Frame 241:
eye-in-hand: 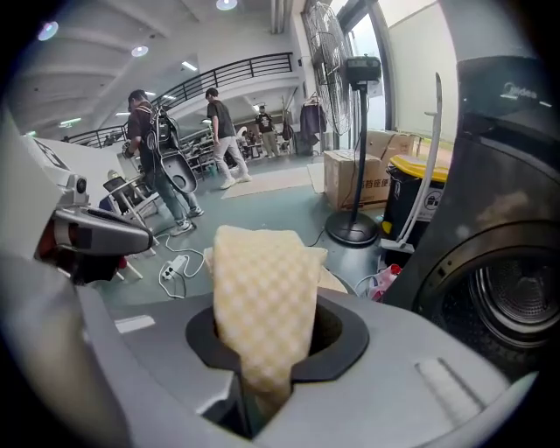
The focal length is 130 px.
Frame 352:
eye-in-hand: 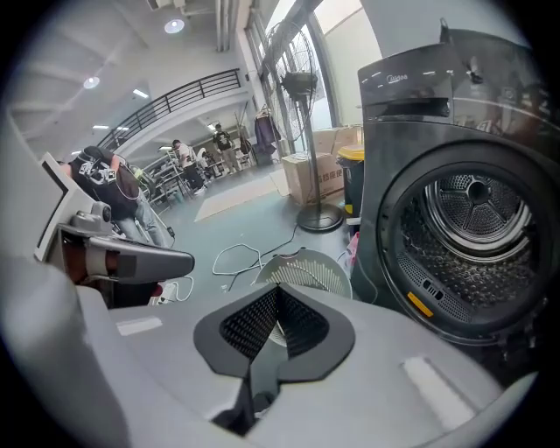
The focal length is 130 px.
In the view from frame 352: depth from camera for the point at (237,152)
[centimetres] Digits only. 377.2
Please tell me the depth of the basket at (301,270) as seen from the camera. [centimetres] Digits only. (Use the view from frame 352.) 56.6
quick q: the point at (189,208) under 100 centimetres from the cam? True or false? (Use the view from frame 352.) false
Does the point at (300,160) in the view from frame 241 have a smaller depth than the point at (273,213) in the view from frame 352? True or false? false
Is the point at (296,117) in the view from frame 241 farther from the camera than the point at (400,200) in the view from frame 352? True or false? true
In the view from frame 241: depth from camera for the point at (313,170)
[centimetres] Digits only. 218.8
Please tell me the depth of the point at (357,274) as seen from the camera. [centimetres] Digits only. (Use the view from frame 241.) 65.2
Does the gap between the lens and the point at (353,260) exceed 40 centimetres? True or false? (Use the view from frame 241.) true
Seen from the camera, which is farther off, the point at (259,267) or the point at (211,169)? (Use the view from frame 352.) point at (211,169)
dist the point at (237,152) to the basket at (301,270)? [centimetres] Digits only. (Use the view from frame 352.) 424.9
